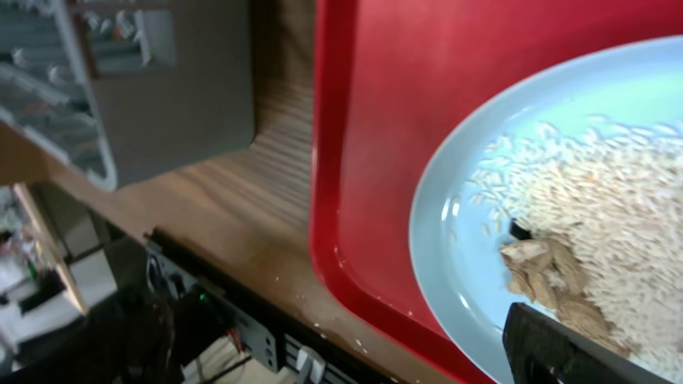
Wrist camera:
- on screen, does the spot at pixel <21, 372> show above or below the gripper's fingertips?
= Below
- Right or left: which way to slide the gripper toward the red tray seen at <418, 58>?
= right
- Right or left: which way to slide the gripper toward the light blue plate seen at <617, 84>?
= right
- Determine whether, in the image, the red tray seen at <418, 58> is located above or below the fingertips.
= Above
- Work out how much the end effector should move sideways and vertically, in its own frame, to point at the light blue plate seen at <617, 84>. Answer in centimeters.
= 9.9 to the right, 5.5 up
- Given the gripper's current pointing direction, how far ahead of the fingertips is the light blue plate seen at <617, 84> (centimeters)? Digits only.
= 5.5
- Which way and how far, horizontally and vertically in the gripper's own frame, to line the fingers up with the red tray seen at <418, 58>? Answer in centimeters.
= 3.9 to the right, 6.0 up
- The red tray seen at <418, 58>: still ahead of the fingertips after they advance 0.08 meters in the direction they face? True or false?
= True
